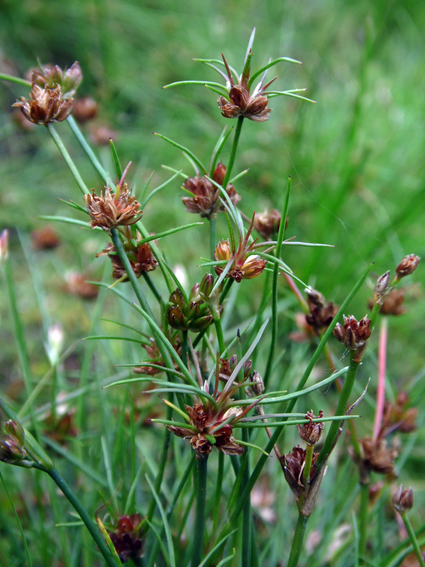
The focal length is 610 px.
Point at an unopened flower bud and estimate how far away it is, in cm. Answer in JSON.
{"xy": [381, 288], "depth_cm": 8.9}
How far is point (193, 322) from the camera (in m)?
0.085
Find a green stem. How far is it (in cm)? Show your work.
Location: (275, 287)
Edges: (266, 386), (288, 178)
Size in the image = √((288 - 266)² + (386 - 178)²) = 209 px
Physical size ≈ 3.2 cm
Distance = focal length × physical size / size in the image = 610 × 3.2 / 209 = 9.3 cm
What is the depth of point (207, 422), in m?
0.083
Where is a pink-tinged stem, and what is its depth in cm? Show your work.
Location: (381, 377)
Edges: (375, 438), (385, 317)
Size in the image = √((385 - 375)² + (438 - 317)²) = 121 px
Physical size ≈ 2.5 cm
Distance = focal length × physical size / size in the image = 610 × 2.5 / 121 = 12.6 cm
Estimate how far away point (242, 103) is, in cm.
8.6
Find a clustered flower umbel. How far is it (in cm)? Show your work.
Location: (299, 456)
Edges: (295, 499), (320, 410)
Size in the image = √((320 - 295)² + (499 - 410)²) = 92 px
Physical size ≈ 1.3 cm
Distance = focal length × physical size / size in the image = 610 × 1.3 / 92 = 8.6 cm
